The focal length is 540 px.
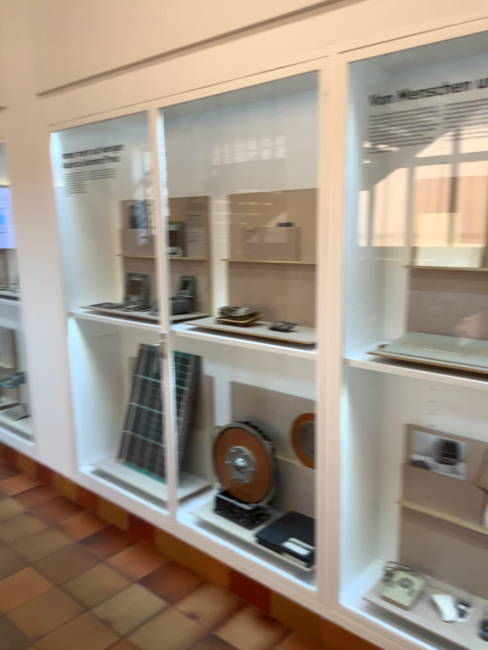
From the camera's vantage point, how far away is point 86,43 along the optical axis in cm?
245

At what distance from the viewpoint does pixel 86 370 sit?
129 inches

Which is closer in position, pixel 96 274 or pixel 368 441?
pixel 368 441

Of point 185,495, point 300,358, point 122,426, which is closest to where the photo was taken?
point 300,358

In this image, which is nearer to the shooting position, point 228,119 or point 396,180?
point 396,180

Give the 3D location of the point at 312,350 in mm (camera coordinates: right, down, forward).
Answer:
(254, 119, 1964)

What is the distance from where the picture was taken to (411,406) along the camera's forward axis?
2123 millimetres

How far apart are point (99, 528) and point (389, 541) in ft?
5.12

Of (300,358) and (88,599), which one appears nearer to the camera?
(300,358)

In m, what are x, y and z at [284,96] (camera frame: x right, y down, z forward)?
(0.17, -0.91, 2.22)

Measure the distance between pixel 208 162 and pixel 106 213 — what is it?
0.84m

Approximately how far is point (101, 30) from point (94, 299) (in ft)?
4.87

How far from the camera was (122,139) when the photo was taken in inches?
119

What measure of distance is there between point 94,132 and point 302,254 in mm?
1534

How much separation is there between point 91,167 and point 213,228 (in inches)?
38.8

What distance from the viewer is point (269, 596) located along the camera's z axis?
2.24m

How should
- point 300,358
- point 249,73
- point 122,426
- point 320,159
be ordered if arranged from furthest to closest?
1. point 122,426
2. point 300,358
3. point 249,73
4. point 320,159

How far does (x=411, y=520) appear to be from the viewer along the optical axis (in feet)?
7.07

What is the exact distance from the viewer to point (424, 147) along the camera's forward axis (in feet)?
6.39

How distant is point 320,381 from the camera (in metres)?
1.89

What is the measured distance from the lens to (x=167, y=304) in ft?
9.32

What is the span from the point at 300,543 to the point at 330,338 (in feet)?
3.21

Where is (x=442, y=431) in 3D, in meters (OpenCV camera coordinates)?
(0.75, 0.43, 2.04)
